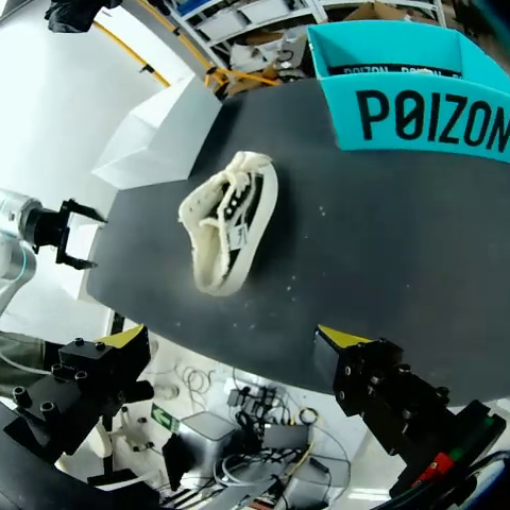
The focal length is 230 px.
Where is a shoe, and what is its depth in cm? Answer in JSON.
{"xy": [228, 219], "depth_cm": 30.9}
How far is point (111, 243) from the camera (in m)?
0.649
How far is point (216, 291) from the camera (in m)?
0.333
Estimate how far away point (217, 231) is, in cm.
36.3
